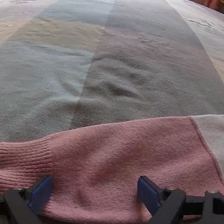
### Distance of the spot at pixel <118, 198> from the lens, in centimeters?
I'd estimate 15 centimeters.

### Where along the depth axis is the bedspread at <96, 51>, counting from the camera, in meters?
The camera is 0.31 meters from the bedspread at <96, 51>.

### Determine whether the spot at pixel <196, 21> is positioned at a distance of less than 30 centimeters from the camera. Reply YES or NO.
NO

